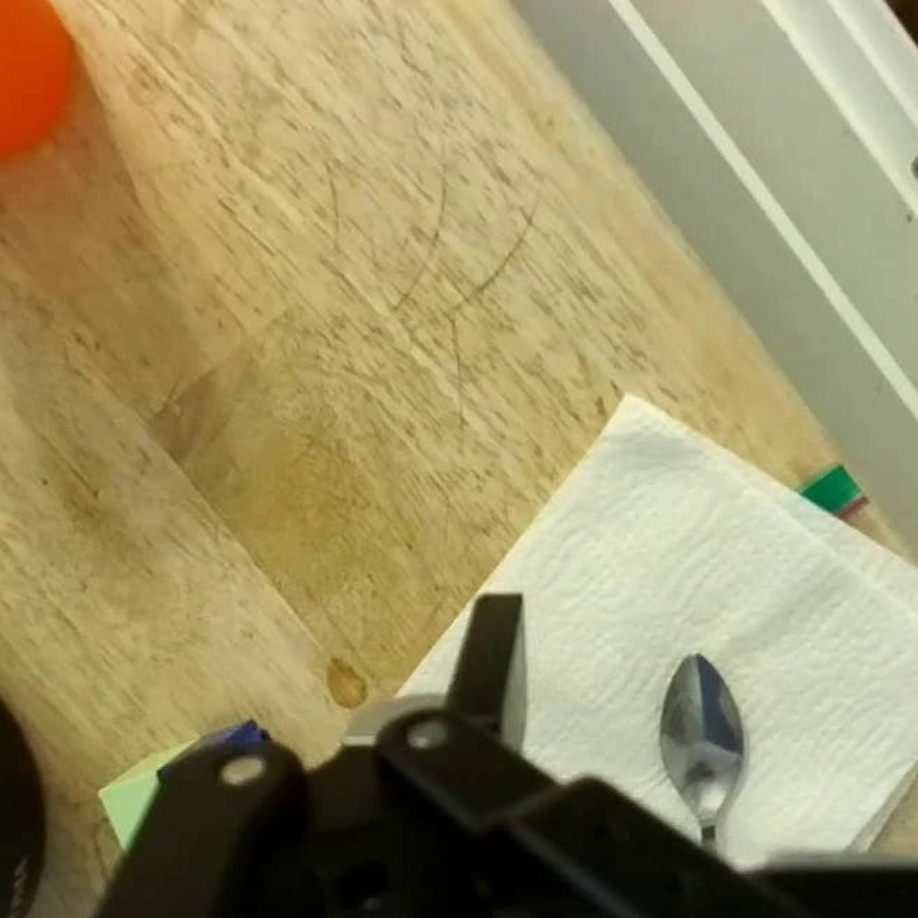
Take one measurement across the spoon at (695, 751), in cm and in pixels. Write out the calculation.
Physical span ≈ 2.7 cm
Opposite edges: (660, 755), (745, 746)
Span in pixels = sqrt((745 - 660)^2 + (755 - 746)^2) = 85 px
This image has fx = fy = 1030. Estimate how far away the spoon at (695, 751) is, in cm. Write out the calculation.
Depth = focal length * physical span / span in pixels = 1030 * 2.7 / 85 = 32.7 cm
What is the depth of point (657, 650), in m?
0.327
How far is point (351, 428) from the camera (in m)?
0.329
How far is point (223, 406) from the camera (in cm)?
33.1
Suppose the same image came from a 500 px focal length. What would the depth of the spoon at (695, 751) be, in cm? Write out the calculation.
Depth = focal length * physical span / span in pixels = 500 * 2.7 / 85 = 15.9 cm
